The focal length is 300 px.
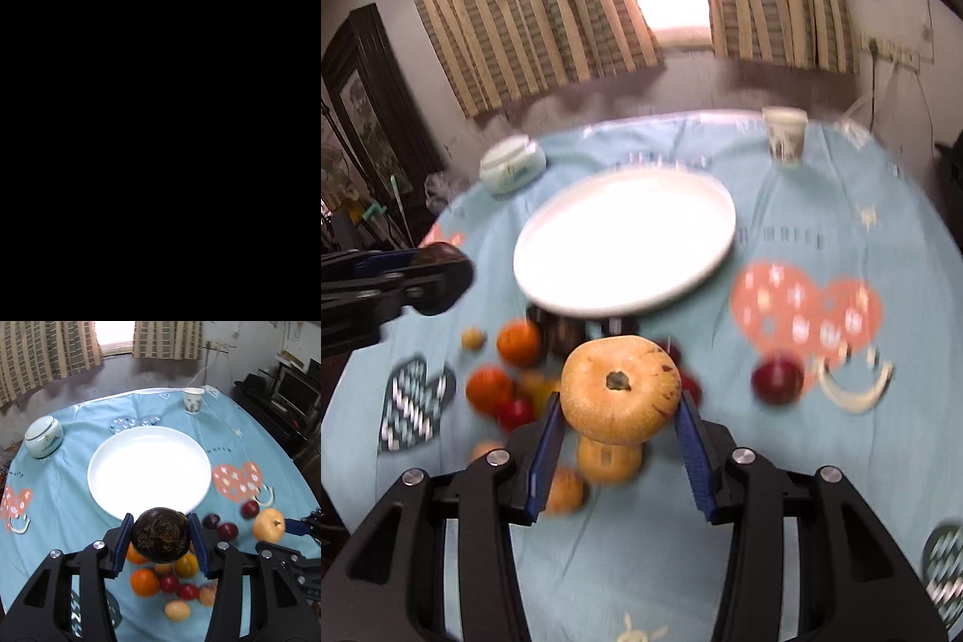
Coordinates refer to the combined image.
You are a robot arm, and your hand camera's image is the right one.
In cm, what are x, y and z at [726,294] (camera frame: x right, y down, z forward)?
(8.0, -2.5, 27.7)

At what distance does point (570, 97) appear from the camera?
937 mm

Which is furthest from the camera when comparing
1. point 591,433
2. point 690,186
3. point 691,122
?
point 691,122

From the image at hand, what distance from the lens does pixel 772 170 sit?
38.5cm

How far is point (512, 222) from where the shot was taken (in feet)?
1.437

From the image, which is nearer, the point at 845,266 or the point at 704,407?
the point at 704,407

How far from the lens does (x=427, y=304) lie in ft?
0.413

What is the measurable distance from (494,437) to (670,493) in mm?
162

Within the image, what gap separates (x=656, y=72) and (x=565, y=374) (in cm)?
113.8

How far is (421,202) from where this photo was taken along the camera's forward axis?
1.241m

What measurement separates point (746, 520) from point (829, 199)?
16.01 inches

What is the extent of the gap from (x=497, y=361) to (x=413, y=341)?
17.1 cm

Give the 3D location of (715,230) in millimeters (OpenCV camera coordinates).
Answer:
(80, -98, 312)

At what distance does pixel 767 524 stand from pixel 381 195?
85.11 inches

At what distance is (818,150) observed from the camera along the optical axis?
1.324ft

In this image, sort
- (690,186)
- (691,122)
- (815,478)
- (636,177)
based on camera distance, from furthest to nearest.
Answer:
(691,122)
(636,177)
(690,186)
(815,478)

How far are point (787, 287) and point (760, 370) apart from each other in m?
0.107

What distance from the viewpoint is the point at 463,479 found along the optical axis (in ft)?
0.199

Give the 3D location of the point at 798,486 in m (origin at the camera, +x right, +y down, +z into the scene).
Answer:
(0.045, 0.046, 0.068)

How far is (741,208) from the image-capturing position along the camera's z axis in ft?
1.140

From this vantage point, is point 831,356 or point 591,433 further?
point 831,356

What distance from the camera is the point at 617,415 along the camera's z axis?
0.100 meters

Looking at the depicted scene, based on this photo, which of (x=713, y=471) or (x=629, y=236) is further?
(x=629, y=236)
